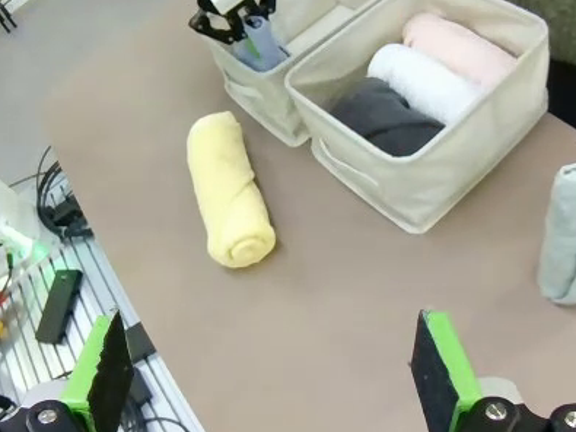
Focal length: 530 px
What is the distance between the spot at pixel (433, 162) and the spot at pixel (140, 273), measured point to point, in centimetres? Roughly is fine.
43 centimetres
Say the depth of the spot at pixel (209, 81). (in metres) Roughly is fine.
0.92 metres
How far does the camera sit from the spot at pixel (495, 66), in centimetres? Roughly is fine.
63 centimetres
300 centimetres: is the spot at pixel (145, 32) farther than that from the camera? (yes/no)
no
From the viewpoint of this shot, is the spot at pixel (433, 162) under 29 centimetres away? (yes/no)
no
